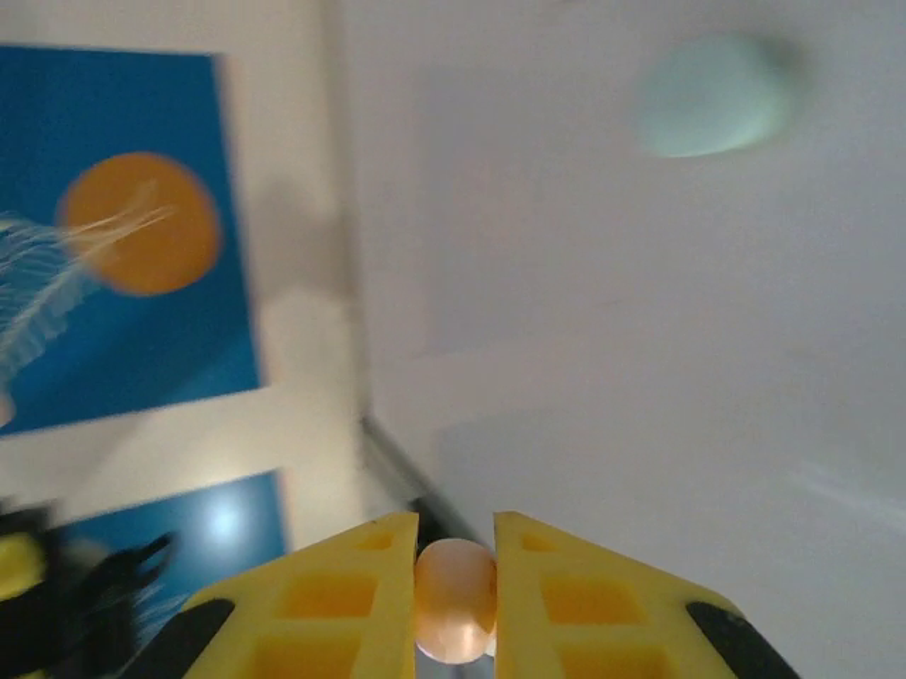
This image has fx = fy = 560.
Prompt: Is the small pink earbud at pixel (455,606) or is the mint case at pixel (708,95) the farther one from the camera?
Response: The mint case

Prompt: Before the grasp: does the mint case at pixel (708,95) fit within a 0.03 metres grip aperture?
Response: No

